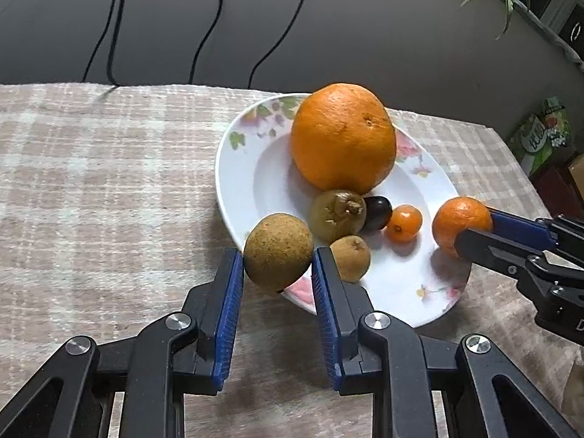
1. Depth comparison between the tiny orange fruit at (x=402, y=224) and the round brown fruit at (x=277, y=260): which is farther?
tiny orange fruit
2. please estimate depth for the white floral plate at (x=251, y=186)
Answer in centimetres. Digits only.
19.1
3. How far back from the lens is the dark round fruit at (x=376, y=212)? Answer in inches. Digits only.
7.9
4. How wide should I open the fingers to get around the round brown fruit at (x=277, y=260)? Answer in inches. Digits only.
0.9
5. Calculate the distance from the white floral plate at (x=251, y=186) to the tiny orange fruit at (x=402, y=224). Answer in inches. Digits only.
4.0
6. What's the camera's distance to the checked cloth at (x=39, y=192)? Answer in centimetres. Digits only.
16.0
